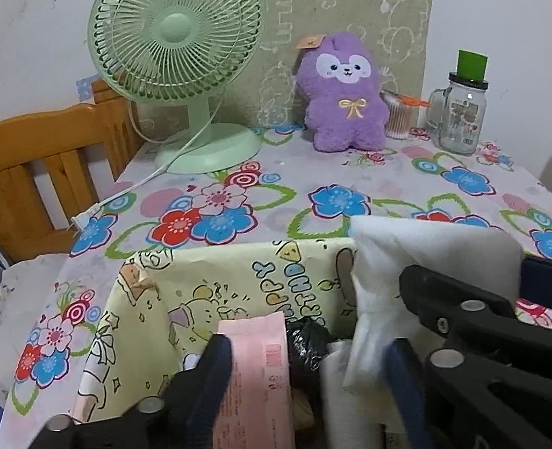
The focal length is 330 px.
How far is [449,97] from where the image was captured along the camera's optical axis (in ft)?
1.620

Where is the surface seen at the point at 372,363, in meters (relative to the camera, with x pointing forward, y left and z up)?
(0.121, -0.039, -0.056)

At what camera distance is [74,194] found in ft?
2.113

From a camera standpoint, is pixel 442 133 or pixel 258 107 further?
pixel 258 107

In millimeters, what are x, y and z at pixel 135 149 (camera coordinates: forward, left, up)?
(598, 277, 149)

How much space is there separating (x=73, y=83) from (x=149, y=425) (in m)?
0.692

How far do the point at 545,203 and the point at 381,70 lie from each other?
393 mm

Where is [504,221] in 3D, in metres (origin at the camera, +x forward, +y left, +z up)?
(0.356, -0.296, 0.011)

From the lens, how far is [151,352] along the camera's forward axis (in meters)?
0.167

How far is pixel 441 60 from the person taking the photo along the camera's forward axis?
1.851ft

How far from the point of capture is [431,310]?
9.6cm

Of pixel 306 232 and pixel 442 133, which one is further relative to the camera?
pixel 442 133

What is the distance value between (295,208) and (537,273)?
0.996 ft

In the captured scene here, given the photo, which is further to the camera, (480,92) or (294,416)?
(480,92)

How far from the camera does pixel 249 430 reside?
0.447 feet

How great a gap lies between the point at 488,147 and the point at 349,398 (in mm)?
644

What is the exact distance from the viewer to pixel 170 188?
0.449 metres

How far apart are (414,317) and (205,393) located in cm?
8.9

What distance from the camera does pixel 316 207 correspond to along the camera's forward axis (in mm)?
388

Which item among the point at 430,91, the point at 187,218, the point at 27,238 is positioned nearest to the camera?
the point at 187,218

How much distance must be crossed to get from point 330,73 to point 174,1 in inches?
10.95

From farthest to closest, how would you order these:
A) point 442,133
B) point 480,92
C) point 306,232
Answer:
point 442,133, point 480,92, point 306,232

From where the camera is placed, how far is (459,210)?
14.87 inches
